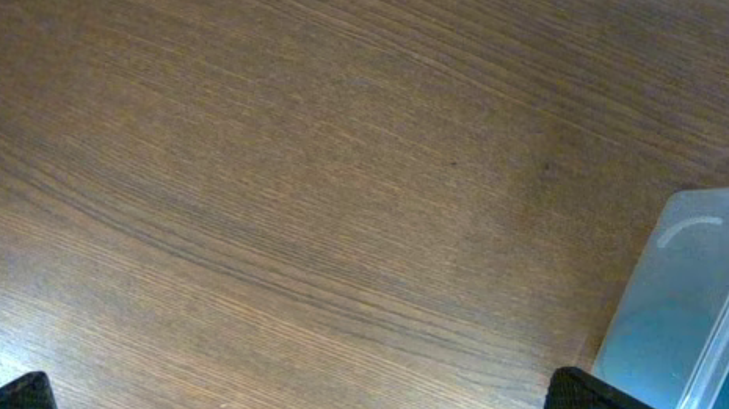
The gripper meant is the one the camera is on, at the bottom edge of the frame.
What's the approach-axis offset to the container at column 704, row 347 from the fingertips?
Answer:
Around 92 mm
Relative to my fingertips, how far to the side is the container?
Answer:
165 mm to the right
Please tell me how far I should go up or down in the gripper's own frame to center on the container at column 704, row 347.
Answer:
67 mm down
